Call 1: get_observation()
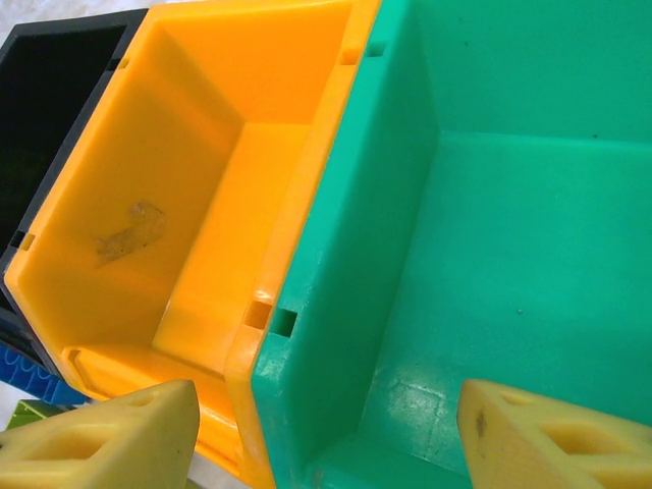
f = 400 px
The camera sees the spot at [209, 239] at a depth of 22.5 cm.
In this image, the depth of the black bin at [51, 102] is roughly 25.9 cm.
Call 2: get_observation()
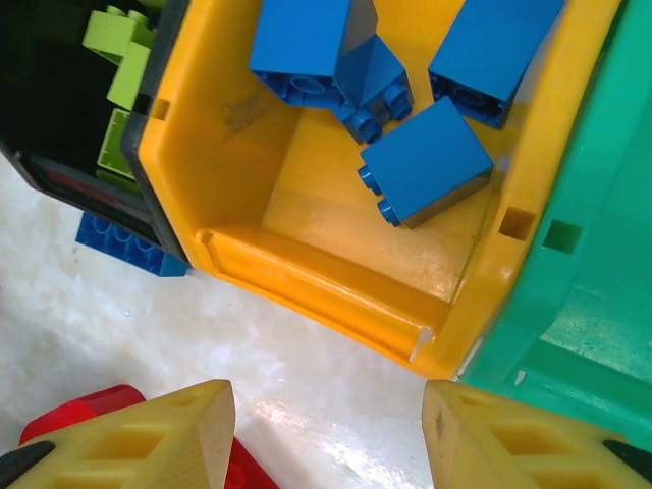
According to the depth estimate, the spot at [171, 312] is 22.4 cm from the camera.
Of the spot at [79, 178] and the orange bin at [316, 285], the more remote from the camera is the spot at [79, 178].
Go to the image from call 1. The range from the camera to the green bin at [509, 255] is 16.3 cm.
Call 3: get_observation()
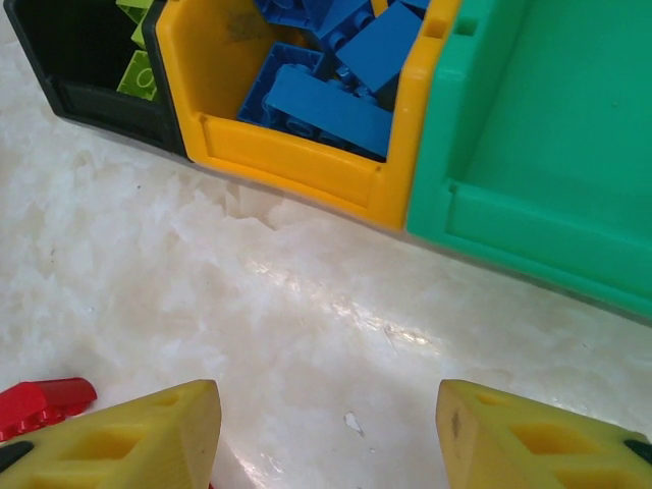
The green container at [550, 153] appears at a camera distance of 17.9 cm.
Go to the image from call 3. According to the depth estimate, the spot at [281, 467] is 19.1 cm from the camera.
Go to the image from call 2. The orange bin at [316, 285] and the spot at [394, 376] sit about 6.5 cm from each other.
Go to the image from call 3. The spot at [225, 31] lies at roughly 18.9 cm from the camera.
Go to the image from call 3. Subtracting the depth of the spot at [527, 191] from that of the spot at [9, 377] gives 8.2 cm.
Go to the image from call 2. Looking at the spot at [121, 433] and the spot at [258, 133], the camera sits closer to the spot at [121, 433].
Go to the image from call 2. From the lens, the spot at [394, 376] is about 18.1 cm away.
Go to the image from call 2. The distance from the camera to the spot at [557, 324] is 15.6 cm.
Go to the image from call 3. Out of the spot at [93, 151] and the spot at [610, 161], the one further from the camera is the spot at [93, 151].
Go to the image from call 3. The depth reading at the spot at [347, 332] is 19.5 cm.
